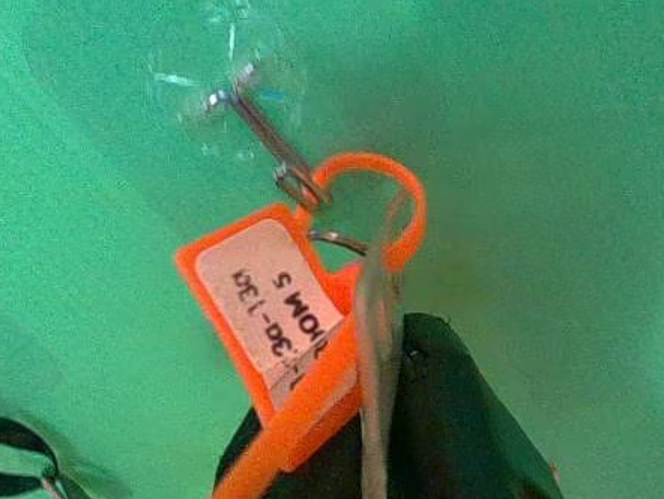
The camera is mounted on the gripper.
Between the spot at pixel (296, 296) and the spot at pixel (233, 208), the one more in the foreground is the spot at pixel (296, 296).
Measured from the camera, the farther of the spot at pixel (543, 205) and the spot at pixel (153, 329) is the spot at pixel (153, 329).
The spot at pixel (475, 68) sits 0.102 m from the camera.
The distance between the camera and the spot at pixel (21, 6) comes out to 0.101 m.
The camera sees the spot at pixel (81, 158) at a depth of 0.116 m.
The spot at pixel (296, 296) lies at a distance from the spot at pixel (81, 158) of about 0.055 m.
